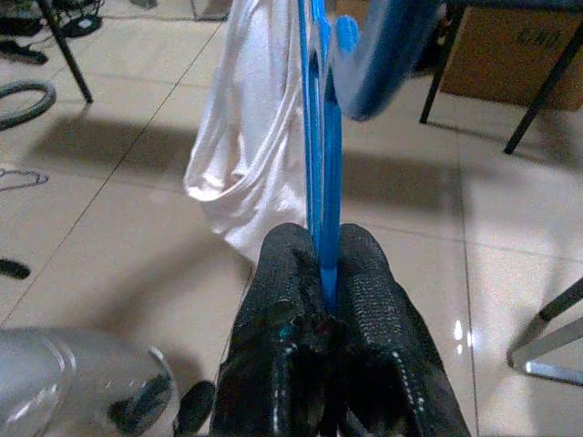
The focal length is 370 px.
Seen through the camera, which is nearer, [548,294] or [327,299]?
[327,299]

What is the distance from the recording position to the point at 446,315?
87.9cm

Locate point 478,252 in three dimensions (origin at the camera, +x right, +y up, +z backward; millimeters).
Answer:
(501, -95, -973)

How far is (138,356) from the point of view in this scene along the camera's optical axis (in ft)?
1.53

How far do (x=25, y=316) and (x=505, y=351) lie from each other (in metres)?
1.14

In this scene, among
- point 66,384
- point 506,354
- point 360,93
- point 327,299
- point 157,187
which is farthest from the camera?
point 157,187

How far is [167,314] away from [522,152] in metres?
1.19

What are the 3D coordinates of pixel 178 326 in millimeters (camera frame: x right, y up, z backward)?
(-262, -258, -870)

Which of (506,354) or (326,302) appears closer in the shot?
(326,302)

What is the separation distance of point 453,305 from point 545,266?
0.28 meters

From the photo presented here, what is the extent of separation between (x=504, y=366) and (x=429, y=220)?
40.0 cm

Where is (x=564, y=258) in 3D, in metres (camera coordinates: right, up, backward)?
(0.715, -0.107, -0.954)

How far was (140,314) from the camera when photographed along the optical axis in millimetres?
890

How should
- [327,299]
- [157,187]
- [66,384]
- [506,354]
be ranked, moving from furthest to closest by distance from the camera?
1. [157,187]
2. [506,354]
3. [66,384]
4. [327,299]

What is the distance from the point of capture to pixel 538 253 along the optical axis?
96.4cm

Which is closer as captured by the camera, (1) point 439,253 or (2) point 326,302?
(2) point 326,302

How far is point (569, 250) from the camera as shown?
96.6 centimetres

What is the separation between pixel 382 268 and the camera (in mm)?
74

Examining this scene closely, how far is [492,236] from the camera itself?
3.285 ft

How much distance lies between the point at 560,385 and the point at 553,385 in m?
0.01

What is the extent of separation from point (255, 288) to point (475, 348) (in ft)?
3.02

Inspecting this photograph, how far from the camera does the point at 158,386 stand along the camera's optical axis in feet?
1.58

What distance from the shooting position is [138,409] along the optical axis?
1.457 ft
